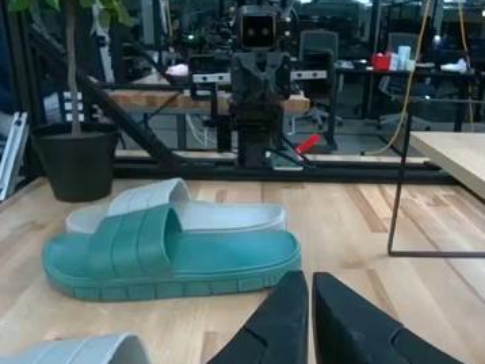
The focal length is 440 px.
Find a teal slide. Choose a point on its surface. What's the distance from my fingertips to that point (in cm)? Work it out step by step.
Where the fingertips would meet: pixel (321, 289), depth ~ 10.9 cm
Teal slide: pixel (141, 261), depth ~ 41.0 cm
Forward = object depth - fingertip depth = 41.0 - 10.9 = 30.1 cm
Right of the fingertips ~ -13.8 cm
Down from the fingertips ~ 2.6 cm
Distance = sqrt(forward**2 + right**2 + down**2) = sqrt(30.1**2 + (-13.8)**2 + 2.6**2) = 33.2 cm
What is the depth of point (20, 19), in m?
0.638
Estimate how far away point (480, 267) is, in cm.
51.0
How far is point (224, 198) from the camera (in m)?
0.679
